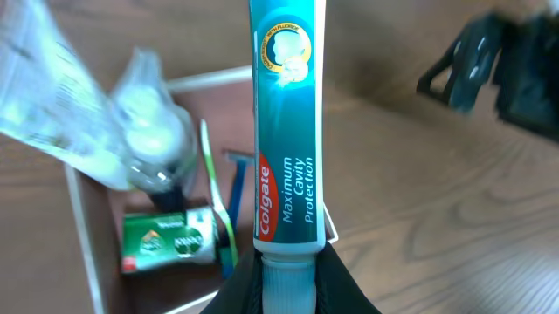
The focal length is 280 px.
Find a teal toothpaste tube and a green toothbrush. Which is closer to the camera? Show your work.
Teal toothpaste tube: pixel (286, 20), depth ≈ 7.6 cm
Green toothbrush: pixel (220, 209), depth ≈ 32.0 cm
Depths: 7.6 < 32.0
Closer to the camera: teal toothpaste tube
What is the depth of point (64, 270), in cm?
27.3
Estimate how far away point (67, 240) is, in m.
0.28
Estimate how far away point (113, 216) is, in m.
0.30
